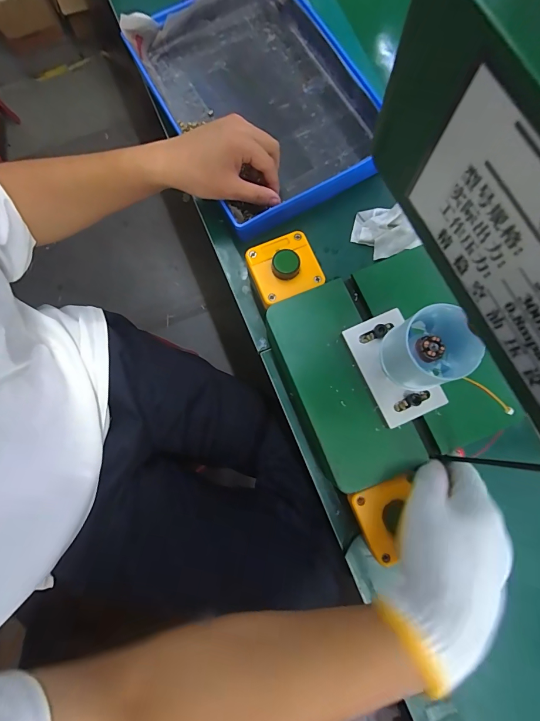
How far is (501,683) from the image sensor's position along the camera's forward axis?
34.4 cm

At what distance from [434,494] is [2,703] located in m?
0.312

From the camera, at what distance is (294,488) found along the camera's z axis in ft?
1.407

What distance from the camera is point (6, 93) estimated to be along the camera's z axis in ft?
4.666

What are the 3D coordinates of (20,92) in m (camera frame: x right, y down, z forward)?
(-1.037, -1.112, 1.433)

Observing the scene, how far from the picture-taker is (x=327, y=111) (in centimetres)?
45.3

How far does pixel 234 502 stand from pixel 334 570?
0.456 ft

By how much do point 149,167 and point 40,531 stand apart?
364mm

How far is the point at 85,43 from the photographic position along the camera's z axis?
1396 millimetres

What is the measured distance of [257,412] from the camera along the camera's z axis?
524 millimetres

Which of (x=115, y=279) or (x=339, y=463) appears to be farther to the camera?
(x=115, y=279)

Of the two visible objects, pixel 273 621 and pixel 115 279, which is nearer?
pixel 273 621

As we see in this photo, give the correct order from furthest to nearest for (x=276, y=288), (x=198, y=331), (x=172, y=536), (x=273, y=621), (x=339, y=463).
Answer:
(x=198, y=331) > (x=172, y=536) > (x=276, y=288) > (x=339, y=463) > (x=273, y=621)

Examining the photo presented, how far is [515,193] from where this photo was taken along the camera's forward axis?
0.060m

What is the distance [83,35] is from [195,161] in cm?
164.7

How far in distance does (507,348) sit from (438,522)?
0.223m

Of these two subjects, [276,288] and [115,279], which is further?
[115,279]

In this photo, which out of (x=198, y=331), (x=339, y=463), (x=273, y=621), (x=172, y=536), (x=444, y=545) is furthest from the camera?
(x=198, y=331)

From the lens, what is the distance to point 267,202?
39.5cm

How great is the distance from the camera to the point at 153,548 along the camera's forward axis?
393 mm

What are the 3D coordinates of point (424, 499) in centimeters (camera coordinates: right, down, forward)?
(12.2, 11.0, 27.6)

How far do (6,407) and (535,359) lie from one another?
1.348 feet

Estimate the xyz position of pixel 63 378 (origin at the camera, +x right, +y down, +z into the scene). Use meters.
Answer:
(-0.256, 0.023, 0.427)
